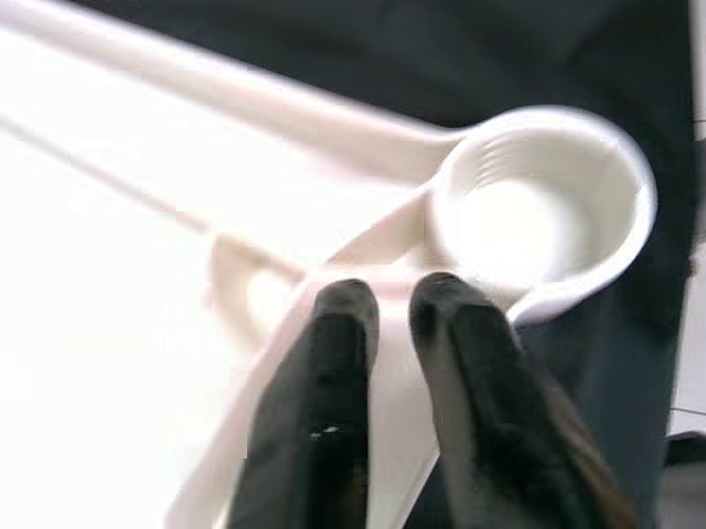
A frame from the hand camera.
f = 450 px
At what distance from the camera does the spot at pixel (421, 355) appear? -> It's about 0.091 m away.
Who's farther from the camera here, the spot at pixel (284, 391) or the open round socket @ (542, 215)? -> The open round socket @ (542, 215) is deeper.
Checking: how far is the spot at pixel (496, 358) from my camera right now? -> It's 0.064 m away.
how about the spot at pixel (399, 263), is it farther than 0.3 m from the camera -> No.
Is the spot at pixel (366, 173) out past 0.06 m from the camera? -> Yes.
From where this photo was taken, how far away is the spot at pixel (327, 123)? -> 0.153 m from the camera.
